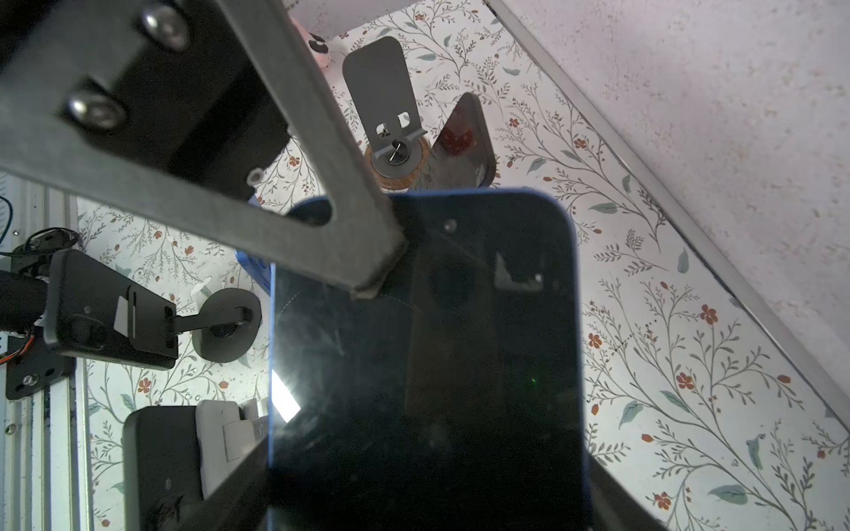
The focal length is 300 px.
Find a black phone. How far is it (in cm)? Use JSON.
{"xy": [426, 382], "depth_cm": 6.3}
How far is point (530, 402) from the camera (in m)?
0.06
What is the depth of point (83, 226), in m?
0.42
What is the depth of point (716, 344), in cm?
31.0
